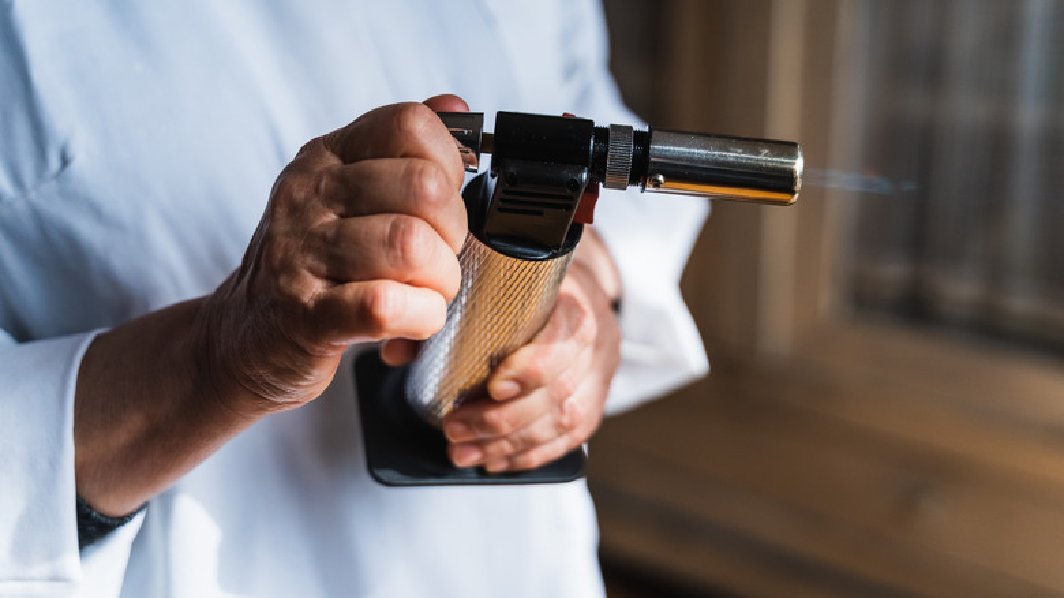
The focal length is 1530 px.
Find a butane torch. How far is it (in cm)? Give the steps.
Location: (535, 264)
Edge pixels: (367, 456), (662, 133)
Apparent size = √((662 - 367)² + (456 - 133)²) = 437 px
Physical size ≈ 15.1 cm
Depth = focal length · physical size / apparent size = 1530 · 15.1 / 437 = 52.9 cm
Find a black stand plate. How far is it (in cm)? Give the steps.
Location: (423, 441)
Edge pixels: (360, 408), (579, 477)
Apparent size = √((579 - 360)² + (477 - 408)²) = 230 px
Physical size ≈ 9.8 cm
Depth = focal length · physical size / apparent size = 1530 · 9.8 / 230 = 65.2 cm
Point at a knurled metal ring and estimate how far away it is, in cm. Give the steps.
Location: (618, 157)
Edge pixels: (615, 187), (621, 124)
Apparent size = √((621 - 615)² + (187 - 124)²) = 63 px
Physical size ≈ 2.1 cm
Depth = focal length · physical size / apparent size = 1530 · 2.1 / 63 = 51.0 cm
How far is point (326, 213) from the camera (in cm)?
48.6
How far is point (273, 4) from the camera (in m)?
0.643
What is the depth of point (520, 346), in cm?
61.1
